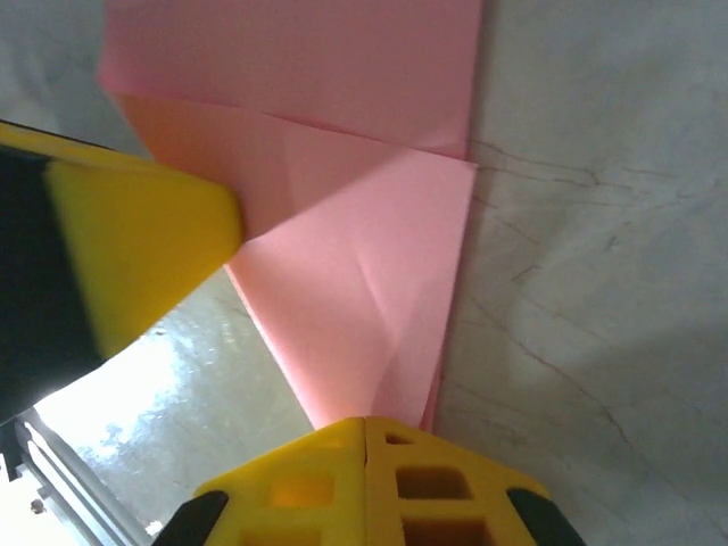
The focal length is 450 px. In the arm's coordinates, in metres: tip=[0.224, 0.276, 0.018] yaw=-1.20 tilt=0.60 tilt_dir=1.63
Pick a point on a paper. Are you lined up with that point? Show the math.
Paper: pixel (354, 262)
Where the gripper would land if it went straight down: (384, 424)
Gap right in the picture ≈ -0.006 m
Gap up in the picture ≈ 0.038 m
Picture right, in the arm's axes = (cos(yaw), sin(yaw)) = (cos(-1.20), sin(-1.20)) = (0.362, -0.932)
Picture up, in the arm's axes = (-sin(yaw), cos(yaw)) = (0.932, 0.362)
Move = gap right · picture right + gap up · picture up = -0.006 · (0.362, -0.932) + 0.038 · (0.932, 0.362) = (0.033, 0.019) m
New position = tip + move = (0.224, 0.276) + (0.033, 0.019) = (0.257, 0.295) m
Distance to move = √(0.033² + 0.019²) = 0.038 m
Lined up (within 0.02 m)? 0.038 ≥ 0.02, so no
